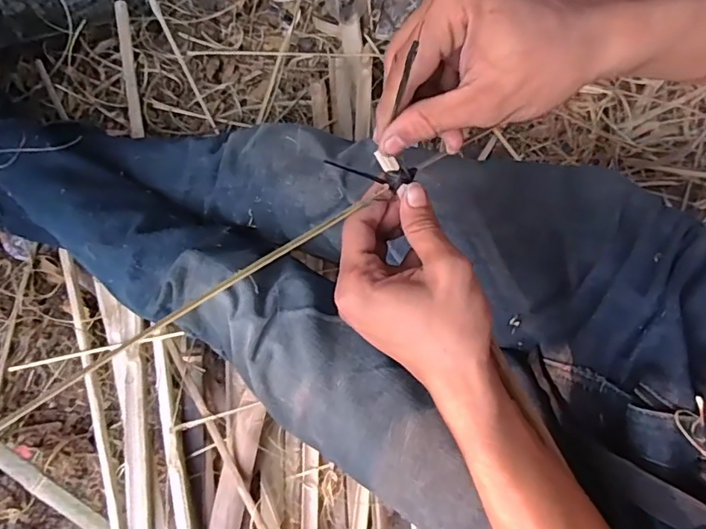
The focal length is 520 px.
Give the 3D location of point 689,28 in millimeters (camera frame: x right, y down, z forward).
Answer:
(177, -124, 267)

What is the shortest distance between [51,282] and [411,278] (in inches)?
24.36

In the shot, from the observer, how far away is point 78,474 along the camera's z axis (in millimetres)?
731

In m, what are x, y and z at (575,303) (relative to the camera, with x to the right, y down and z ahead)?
(0.171, 0.030, 0.397)

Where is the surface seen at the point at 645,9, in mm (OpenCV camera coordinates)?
(154, -135, 268)

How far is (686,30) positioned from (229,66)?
660 mm

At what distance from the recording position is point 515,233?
1.458 ft

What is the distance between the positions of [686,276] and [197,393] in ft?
1.756

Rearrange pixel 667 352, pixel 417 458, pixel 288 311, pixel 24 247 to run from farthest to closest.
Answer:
pixel 24 247 → pixel 288 311 → pixel 417 458 → pixel 667 352

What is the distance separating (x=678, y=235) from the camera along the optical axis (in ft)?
1.359

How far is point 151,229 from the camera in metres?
0.546

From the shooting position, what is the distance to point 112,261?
0.543m

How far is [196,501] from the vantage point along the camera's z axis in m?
0.643

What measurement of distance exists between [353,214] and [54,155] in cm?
45.2

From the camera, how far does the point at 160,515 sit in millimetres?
659

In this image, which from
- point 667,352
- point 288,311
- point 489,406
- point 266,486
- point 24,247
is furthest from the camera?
point 24,247

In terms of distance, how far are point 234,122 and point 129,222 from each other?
273 millimetres

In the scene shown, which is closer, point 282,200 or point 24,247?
point 282,200

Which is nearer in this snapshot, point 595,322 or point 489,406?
point 489,406

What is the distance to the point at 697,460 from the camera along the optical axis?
349mm

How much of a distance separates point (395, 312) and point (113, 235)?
14.56 inches

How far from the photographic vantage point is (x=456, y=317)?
290mm
